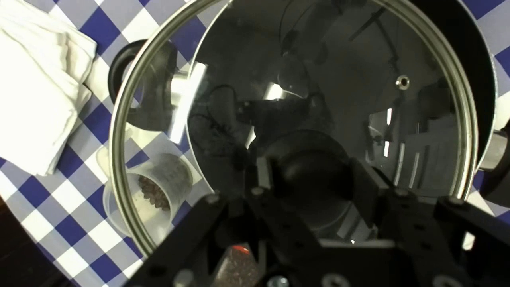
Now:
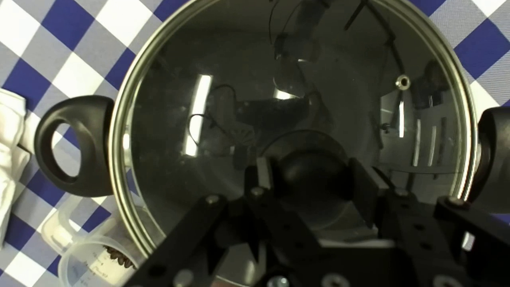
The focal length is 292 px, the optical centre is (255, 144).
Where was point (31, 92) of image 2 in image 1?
[102, 38]
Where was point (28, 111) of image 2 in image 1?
[97, 54]
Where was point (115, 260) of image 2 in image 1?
[148, 199]
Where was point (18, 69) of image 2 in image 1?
[95, 16]
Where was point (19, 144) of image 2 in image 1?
[84, 83]
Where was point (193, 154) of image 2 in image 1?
hidden
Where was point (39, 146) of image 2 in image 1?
[113, 76]
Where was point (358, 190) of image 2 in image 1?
on the gripper
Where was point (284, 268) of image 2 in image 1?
on the gripper
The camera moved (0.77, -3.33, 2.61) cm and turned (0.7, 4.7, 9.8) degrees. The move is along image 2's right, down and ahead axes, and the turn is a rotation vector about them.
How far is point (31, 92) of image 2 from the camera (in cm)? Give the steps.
Same point in image 1: (102, 38)
Lens distortion: small
With the camera's turn undone = (102, 38) rotated by (-0.7, -4.7, -9.8) degrees = (54, 68)
Disparity in y = 68 - 92 = -24 px
Pixels from centre = 68 - 144 = -76 px
Depth = (focal length × move down - pixels from centre × move ahead) / disparity = (292 × (-3.33) - (-76) × 2.61) / (-24) = (-972.36 - (-198.36)) / (-24) = -774 / (-24) = 32.2 cm
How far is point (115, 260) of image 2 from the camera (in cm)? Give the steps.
Same point in image 1: (148, 199)
Lens distortion: small
With the camera's turn undone = (148, 199) rotated by (-0.7, -4.7, -9.8) degrees = (132, 225)
Disparity in y = 225 - 260 = -35 px
Pixels from centre = 225 - 144 = 81 px
Depth = (focal length × move down - pixels from centre × move ahead) / disparity = (292 × (-3.33) - 81 × 2.61) / (-35) = (-972.36 - 211.41) / (-35) = -1183.77 / (-35) = 33.8 cm
